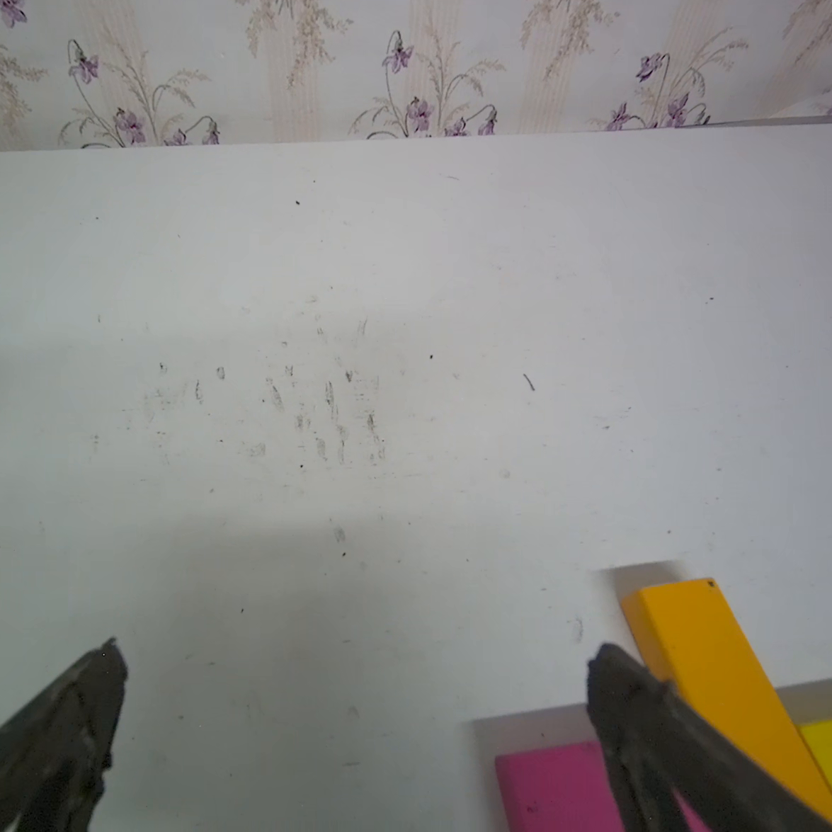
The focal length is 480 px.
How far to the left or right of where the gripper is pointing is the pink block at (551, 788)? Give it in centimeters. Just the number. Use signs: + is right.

5.5

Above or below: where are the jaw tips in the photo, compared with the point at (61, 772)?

above

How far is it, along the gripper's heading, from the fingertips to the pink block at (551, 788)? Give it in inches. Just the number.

0.4

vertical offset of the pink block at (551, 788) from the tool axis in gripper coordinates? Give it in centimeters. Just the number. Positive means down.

6.3

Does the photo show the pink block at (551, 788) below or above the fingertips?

below

